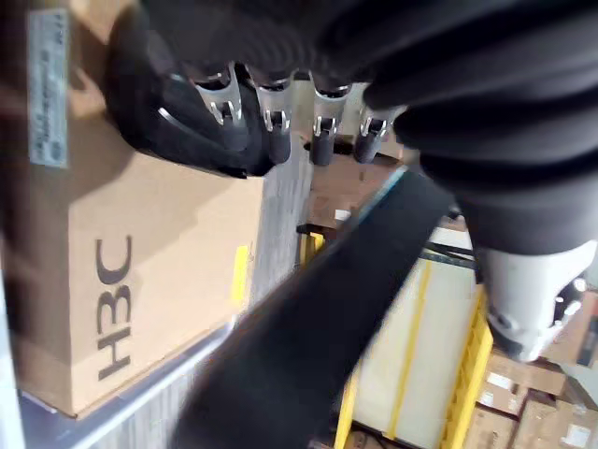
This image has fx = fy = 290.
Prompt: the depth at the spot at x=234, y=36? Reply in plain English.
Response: The spot at x=234, y=36 sits about 6.6 cm away.

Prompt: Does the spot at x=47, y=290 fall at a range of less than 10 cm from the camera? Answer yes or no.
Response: no

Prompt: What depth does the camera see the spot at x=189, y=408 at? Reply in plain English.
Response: Approximately 9.6 cm.

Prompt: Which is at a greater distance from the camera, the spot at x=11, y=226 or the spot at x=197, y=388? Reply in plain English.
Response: The spot at x=11, y=226.

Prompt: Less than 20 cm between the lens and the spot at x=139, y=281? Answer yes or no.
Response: no

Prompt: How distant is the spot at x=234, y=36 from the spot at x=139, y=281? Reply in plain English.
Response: roughly 32.9 cm

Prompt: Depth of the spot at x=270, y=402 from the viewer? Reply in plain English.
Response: The depth is 9.6 cm.

